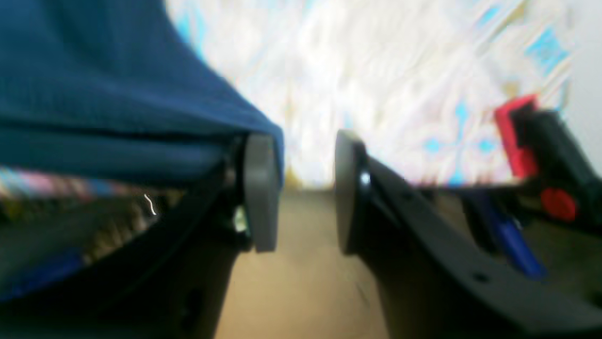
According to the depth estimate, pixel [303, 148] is 20 centimetres from the camera.
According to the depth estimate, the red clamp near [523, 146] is 21 centimetres from the camera.
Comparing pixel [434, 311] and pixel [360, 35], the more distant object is pixel [360, 35].
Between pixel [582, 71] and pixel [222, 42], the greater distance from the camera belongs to pixel [582, 71].
